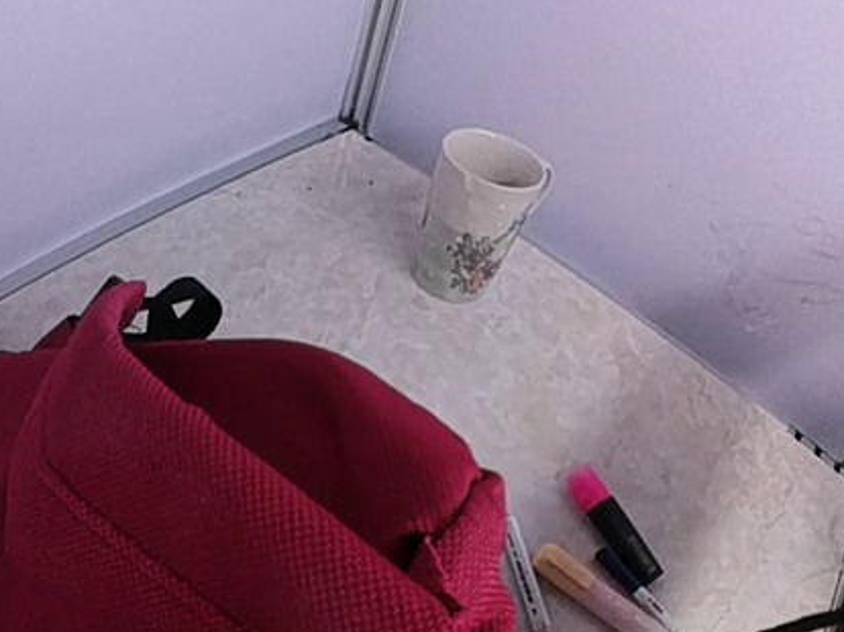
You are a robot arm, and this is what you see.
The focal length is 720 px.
The maximum extent of the mug is roughly 6.1 inches.
The straight-line distance between the red fabric at column 160, row 555 and the mug at column 490, row 208 is 20.4 inches.
Measured across, the mug comes to 3.1 inches.
